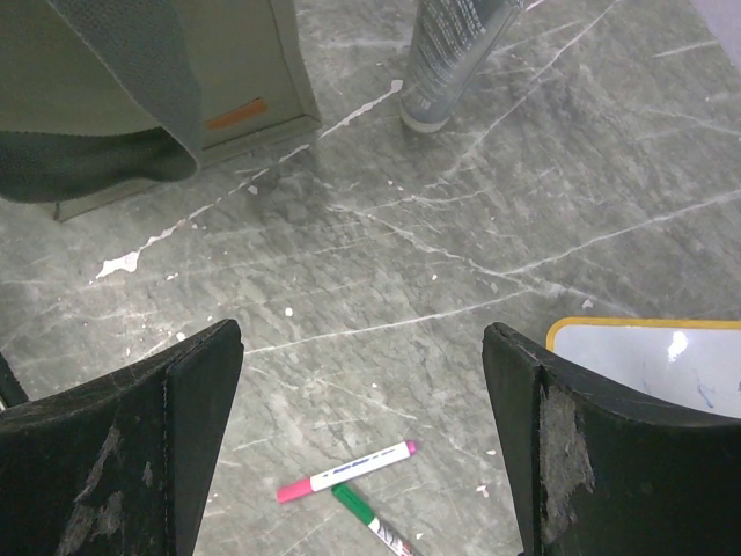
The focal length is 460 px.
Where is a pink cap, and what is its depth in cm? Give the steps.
Pixel: (299, 489)
Opposite edges: (277, 497), (311, 484)
Size in pixels = √((311 − 277)² + (497 − 484)²) = 36 px
Actual size ≈ 3.0 cm
Distance = focal length × actual size / size in pixels = 460 × 3.0 / 36 = 38.3 cm
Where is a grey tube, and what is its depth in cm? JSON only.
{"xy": [456, 31], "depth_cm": 27.0}
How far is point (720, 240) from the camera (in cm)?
42.0
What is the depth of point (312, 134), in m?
0.409
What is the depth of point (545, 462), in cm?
9.9
